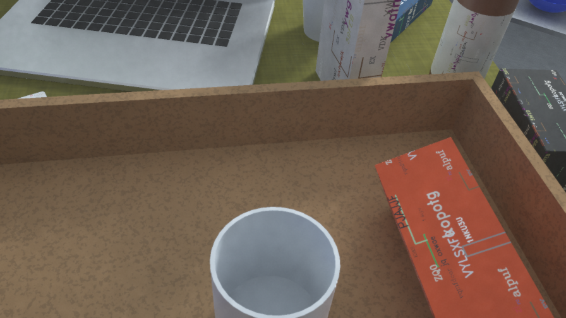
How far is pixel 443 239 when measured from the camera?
0.367 meters

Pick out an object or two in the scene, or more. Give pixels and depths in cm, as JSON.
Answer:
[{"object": "laptop", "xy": [136, 42], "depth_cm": 63.2}]

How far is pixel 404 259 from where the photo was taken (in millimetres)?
442

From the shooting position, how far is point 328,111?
513 millimetres

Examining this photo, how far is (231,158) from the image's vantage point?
1.688ft

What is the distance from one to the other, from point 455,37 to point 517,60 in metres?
1.307

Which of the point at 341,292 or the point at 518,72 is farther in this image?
the point at 518,72

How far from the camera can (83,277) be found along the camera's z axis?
411 millimetres

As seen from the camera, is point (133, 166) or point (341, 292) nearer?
point (341, 292)

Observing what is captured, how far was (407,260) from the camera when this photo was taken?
1.445 ft

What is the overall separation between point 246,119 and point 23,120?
210 millimetres

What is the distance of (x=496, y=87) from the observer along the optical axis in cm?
54.6

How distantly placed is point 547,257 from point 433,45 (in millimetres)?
363

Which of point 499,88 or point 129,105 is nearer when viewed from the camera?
point 129,105

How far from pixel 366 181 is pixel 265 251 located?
159 millimetres

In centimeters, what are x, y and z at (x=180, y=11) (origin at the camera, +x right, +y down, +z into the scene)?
(-14.3, -20.8, 68.9)

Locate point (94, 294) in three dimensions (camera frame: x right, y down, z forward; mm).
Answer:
(-154, 111, 401)

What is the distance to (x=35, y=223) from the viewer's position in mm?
445
